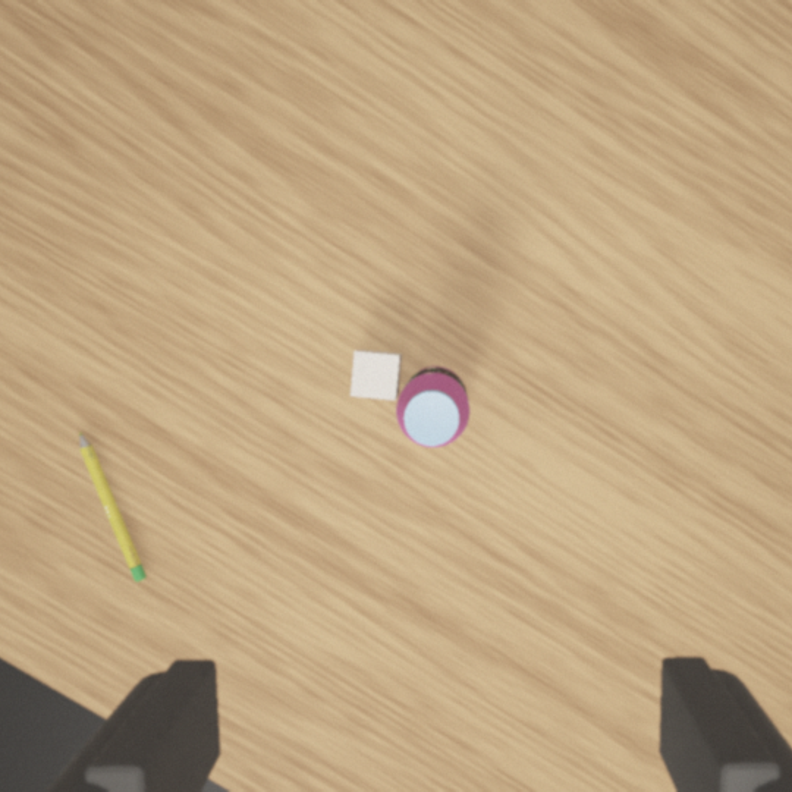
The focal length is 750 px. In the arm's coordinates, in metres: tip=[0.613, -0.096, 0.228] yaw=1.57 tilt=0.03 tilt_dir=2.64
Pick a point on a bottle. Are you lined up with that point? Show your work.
Bottle: pixel (433, 407)
Going straight down, the gripper lands at: (447, 432)
Error right in the picture ≈ -0.008 m
Error up in the picture ≈ 0.014 m
Picture right, in the arm's axes = (cos(yaw), sin(yaw)) = (cos(1.57), sin(1.57)) = (0.001, 1.000)
Picture up, in the arm's axes = (-sin(yaw), cos(yaw)) = (-1.000, 0.001)
Move = error right * picture right + error up * picture up = -0.008 * (0.001, 1.000) + 0.014 * (-1.000, 0.001) = (-0.014, -0.008) m
New position = tip + move = (0.613, -0.096) + (-0.014, -0.008) = (0.599, -0.104) m
Length of the move = sqrt((-0.014)^2 + (-0.008)^2) = 0.016 m
Lined up (within 0.02 m)? 0.016 < 0.02, so yes
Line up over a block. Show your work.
Block: pixel (376, 374)
Going straight down, the gripper lands at: (447, 432)
Error right in the picture ≈ -0.047 m
Error up in the picture ≈ 0.026 m
Picture right, in the arm's axes = (cos(yaw), sin(yaw)) = (cos(1.57), sin(1.57)) = (0.001, 1.000)
Picture up, in the arm's axes = (-sin(yaw), cos(yaw)) = (-1.000, 0.001)
Move = error right * picture right + error up * picture up = -0.047 * (0.001, 1.000) + 0.026 * (-1.000, 0.001) = (-0.026, -0.047) m
New position = tip + move = (0.613, -0.096) + (-0.026, -0.047) = (0.587, -0.143) m
Length of the move = sqrt((-0.026)^2 + (-0.047)^2) = 0.054 m
Lined up already (within 0.02 m)? 0.054 >= 0.02, so no
